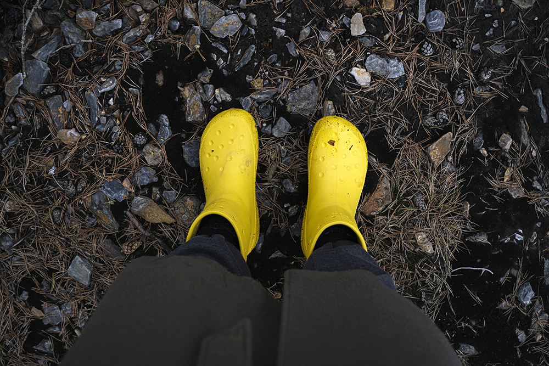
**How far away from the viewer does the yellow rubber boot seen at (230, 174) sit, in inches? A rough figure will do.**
I'd say 27in.

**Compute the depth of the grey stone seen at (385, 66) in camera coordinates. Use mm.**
Around 675mm.

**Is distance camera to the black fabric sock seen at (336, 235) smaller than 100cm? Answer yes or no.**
yes

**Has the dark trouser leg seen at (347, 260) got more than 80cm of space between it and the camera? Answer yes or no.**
no

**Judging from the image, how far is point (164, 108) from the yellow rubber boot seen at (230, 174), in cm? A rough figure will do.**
Straight line: 18cm.

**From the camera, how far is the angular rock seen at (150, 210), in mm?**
It's about 691mm away.

